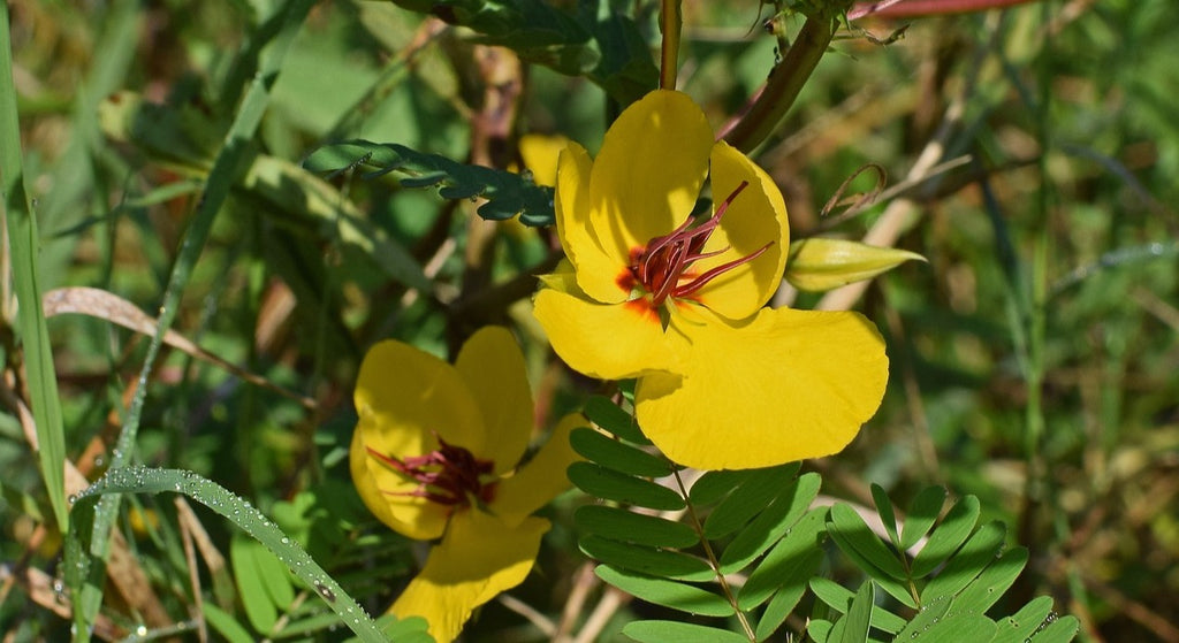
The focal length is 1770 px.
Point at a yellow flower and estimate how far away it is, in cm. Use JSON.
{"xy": [698, 298], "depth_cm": 18.0}
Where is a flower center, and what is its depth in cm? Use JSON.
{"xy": [679, 259], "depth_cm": 17.6}
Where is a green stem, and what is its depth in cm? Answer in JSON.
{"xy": [714, 559], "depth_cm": 17.4}
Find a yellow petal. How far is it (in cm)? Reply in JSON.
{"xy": [766, 389], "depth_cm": 16.6}
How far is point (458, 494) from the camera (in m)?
0.188
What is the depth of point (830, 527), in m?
0.171
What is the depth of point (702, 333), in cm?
17.5
